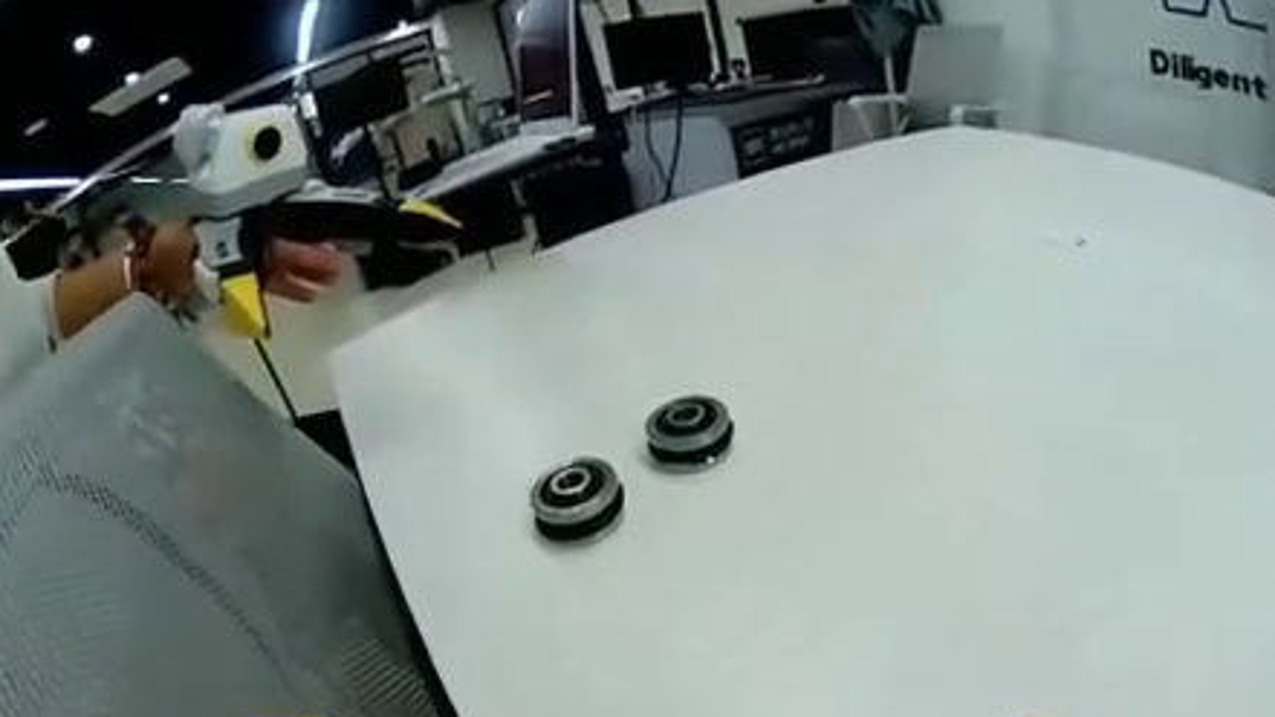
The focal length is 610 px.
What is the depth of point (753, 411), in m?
0.33
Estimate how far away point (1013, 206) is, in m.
0.54
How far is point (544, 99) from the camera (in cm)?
80.4
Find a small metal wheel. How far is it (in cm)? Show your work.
Position in the image: (576, 498)
Edges: (532, 510), (622, 490)
Apparent size = √((622 − 532)² + (510 − 490)²) = 92 px
True size ≈ 4.2 cm
Distance = focal length × true size ÷ apparent size = 610 × 4.2 ÷ 92 = 27.8 cm
